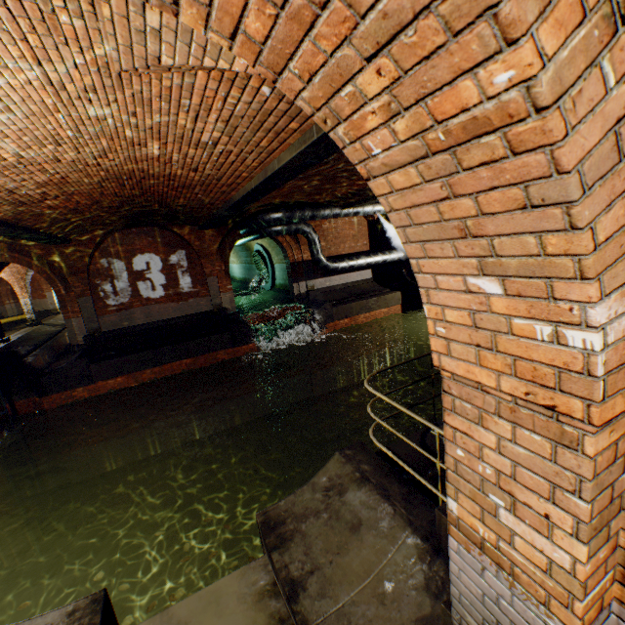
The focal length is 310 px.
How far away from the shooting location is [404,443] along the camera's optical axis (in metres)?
4.82

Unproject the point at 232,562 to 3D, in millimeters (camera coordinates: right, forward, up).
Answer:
(-1167, 4582, -3673)

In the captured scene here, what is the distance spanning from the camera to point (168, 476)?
12.0 metres

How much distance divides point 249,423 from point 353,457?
1075 centimetres

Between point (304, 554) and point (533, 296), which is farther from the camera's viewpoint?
point (304, 554)

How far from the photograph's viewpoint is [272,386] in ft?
47.5

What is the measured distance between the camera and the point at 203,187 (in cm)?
643

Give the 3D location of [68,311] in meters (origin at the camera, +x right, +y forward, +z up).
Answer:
(-9.82, 12.59, 0.06)

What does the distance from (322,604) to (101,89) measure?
16.8ft

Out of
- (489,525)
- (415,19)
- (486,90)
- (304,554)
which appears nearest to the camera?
(415,19)

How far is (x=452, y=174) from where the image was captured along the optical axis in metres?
1.00

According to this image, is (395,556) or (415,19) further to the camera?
(395,556)

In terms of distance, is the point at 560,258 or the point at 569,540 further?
the point at 569,540

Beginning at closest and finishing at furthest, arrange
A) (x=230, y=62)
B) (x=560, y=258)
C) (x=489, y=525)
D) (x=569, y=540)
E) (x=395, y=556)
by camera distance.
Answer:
(x=560, y=258), (x=569, y=540), (x=489, y=525), (x=230, y=62), (x=395, y=556)

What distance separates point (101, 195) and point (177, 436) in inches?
387

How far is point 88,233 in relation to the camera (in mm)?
11305

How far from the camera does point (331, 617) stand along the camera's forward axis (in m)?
2.78

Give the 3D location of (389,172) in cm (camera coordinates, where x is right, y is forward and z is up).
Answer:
(29, 119, 53)

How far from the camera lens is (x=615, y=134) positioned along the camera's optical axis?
80 centimetres

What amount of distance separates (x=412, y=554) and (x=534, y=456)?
2400mm

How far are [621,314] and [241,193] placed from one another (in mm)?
6447

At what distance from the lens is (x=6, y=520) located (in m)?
9.16

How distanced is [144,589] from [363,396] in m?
10.8
